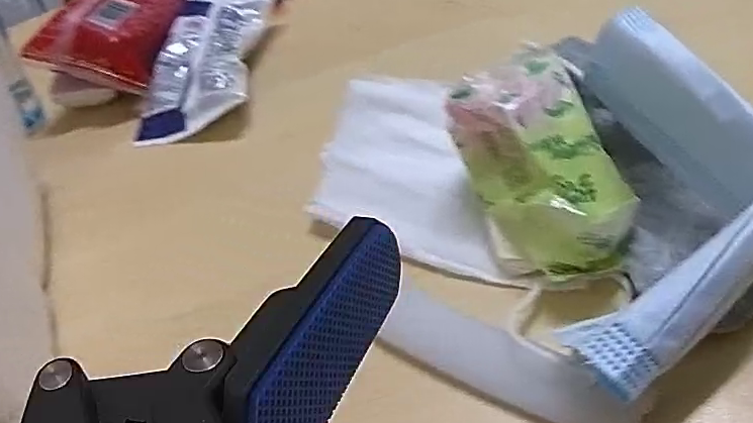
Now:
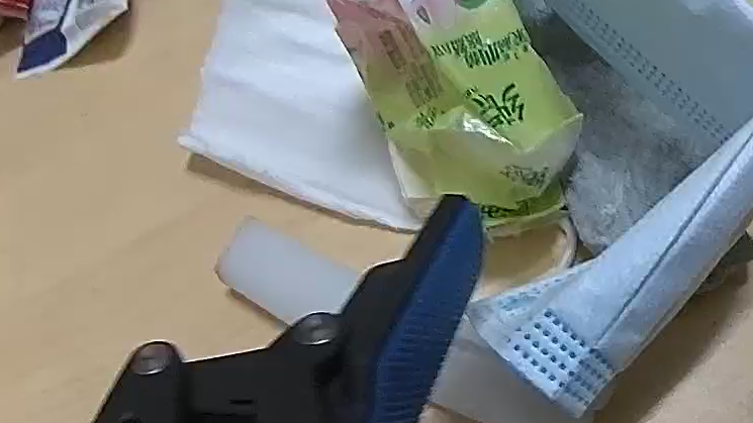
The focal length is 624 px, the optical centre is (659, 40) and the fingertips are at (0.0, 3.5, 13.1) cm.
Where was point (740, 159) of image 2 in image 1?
[750, 223]
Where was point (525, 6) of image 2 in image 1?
[595, 116]
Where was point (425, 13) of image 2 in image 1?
[522, 120]
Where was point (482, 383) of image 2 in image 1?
[559, 388]
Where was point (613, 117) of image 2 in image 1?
[663, 203]
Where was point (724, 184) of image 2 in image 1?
[739, 242]
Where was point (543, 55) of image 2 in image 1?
[610, 153]
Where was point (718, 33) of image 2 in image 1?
[739, 137]
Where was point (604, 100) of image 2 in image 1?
[657, 190]
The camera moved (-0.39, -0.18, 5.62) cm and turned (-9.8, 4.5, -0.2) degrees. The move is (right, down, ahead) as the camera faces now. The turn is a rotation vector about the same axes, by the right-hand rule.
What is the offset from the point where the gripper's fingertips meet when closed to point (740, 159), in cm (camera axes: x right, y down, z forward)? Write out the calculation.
In image 1: (750, 223)
Lens distortion: too large to triangulate
Depth by eye ≈ 12.3 cm
Right of the camera = (x − centre x) × depth ÷ focal length = (740 − 659) × 12.3 ÷ 624 = 1.6 cm
Down from the camera = (y − centre y) × depth ÷ focal length = (159 − 40) × 12.3 ÷ 624 = 2.3 cm
From the fingertips = (right, down, depth) − fingertips = (1.6, 2.3, 12.3) − (0.0, 3.5, 13.1) = (1.6, -1.2, -0.8) cm
Is that point where the fingertips would close? maybe
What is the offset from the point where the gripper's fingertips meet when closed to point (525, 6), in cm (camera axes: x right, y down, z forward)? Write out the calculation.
In image 1: (595, 116)
Lens distortion: too large to triangulate
Depth by eye ≈ 18.0 cm
Right of the camera = (x − centre x) × depth ÷ focal length = (525 − 659) × 18.0 ÷ 624 = -3.9 cm
Down from the camera = (y − centre y) × depth ÷ focal length = (6 − 40) × 18.0 ÷ 624 = -1.0 cm
From the fingertips = (right, down, depth) − fingertips = (-3.9, -1.0, 18.0) − (0.0, 3.5, 13.1) = (-3.9, -4.5, 4.9) cm
Is that point where the fingertips would close? no
